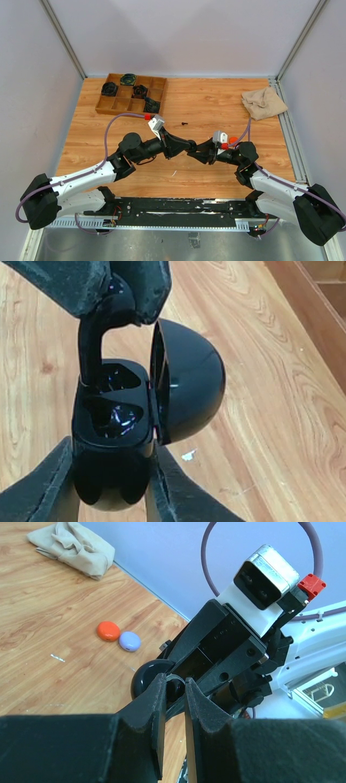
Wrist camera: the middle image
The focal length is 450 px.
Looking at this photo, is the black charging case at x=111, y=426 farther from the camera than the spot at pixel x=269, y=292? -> no
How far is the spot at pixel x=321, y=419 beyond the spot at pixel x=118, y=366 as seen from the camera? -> 0.306 meters more distance.
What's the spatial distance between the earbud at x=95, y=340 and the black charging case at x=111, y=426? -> They're about 0.022 meters apart.
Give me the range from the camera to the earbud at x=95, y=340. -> Depth: 0.111 meters.
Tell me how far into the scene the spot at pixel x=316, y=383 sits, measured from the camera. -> It's about 0.474 meters away.
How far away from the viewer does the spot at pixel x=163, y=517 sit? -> Depth: 0.084 meters.
